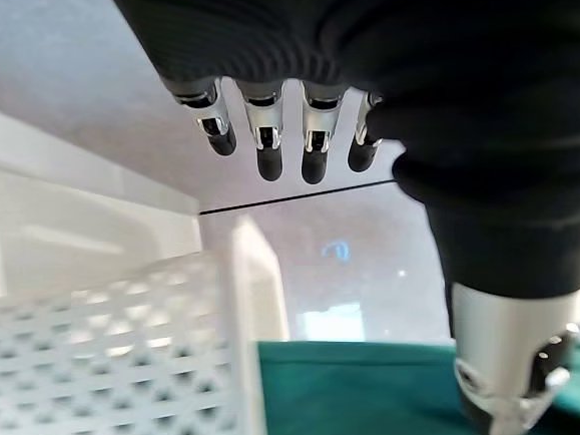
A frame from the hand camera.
Out of point (134, 379) and point (310, 283), closest to the camera is point (134, 379).
The distance of point (184, 223) from point (328, 229) is about 23.0 cm.
The camera is separated from point (184, 223) by 47.9 cm.
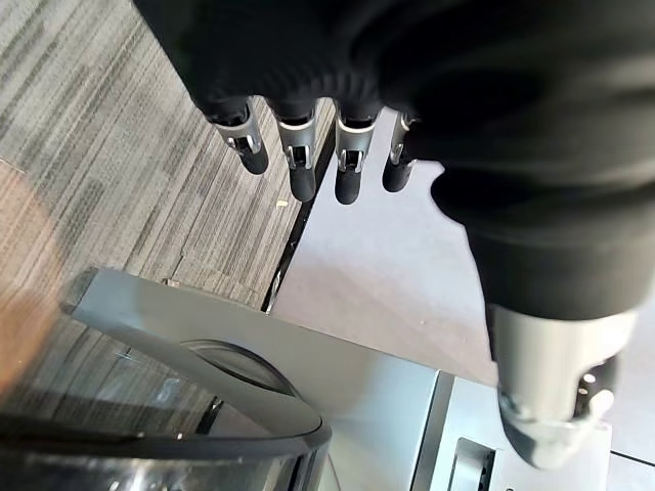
Out of point (439, 271) and point (244, 36), closest to the camera is point (244, 36).
The distance of point (95, 243) from point (244, 36) is about 67.2 cm.
The camera is separated from point (127, 436) by 9.3 cm.
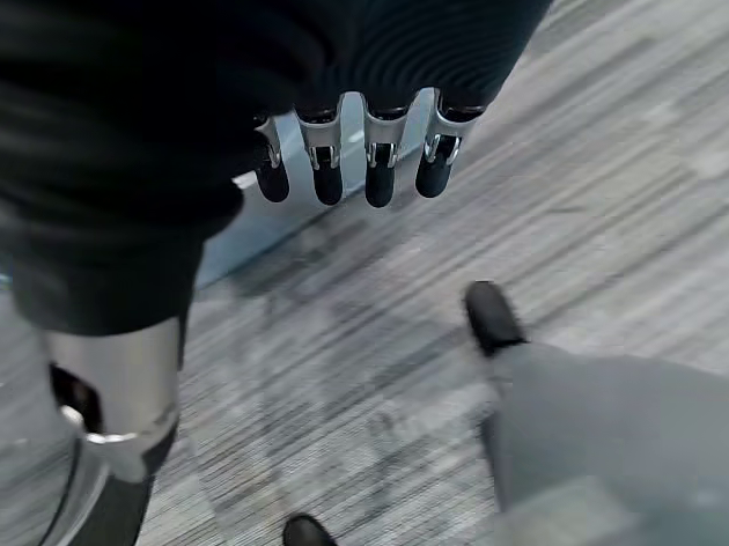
Out of point (373, 355) and point (440, 49), closest to the camera is point (440, 49).
The distance of point (391, 519) from point (76, 289) is about 59.9 cm.
The camera is separated from point (323, 405) by 57.3 cm.
